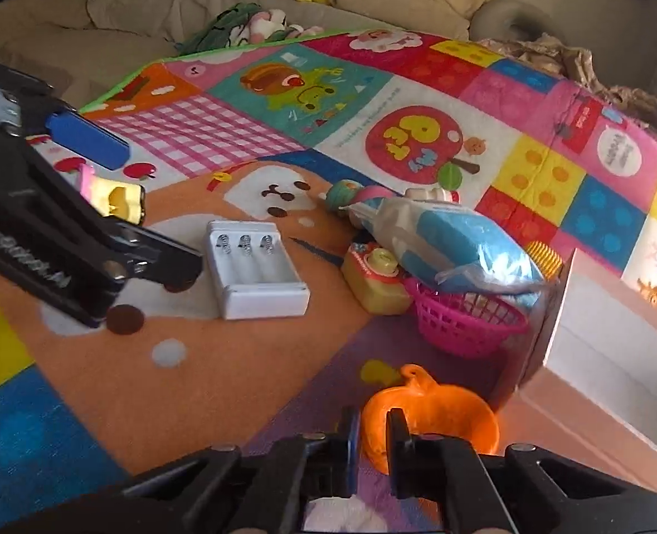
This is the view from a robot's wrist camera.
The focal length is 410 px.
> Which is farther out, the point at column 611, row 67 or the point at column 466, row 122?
the point at column 611, row 67
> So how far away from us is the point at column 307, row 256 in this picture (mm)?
about 296 mm
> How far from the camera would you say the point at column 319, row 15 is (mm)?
about 1218 mm
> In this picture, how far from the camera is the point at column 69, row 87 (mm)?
about 978 mm
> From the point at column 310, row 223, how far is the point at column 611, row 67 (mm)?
about 1266 mm
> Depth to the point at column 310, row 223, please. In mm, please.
about 338 mm
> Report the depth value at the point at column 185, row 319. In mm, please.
about 214 mm
